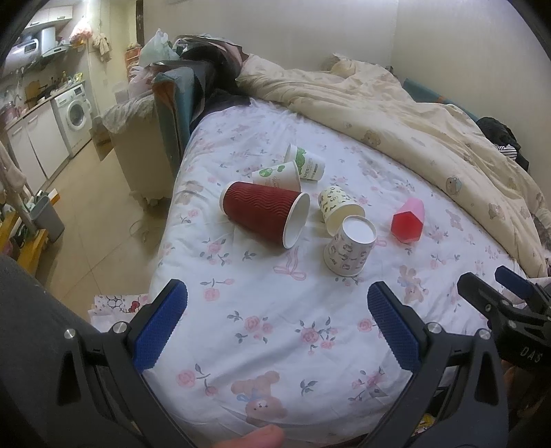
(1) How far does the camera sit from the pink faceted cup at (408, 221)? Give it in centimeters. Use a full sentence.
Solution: The picture puts the pink faceted cup at (408, 221) at a depth of 33 centimeters.
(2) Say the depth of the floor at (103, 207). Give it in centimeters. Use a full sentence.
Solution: The distance from the camera to the floor at (103, 207) is 100 centimeters.
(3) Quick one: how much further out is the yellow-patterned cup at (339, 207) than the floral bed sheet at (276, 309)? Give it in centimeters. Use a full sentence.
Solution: Along the optical axis, the yellow-patterned cup at (339, 207) is offset behind the floral bed sheet at (276, 309) by 6 centimeters.
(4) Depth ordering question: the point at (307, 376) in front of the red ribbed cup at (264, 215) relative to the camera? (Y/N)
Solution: Y
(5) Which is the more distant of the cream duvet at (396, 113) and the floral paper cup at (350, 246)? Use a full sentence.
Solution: From the camera's viewpoint, the farther of the cream duvet at (396, 113) and the floral paper cup at (350, 246) is the cream duvet.
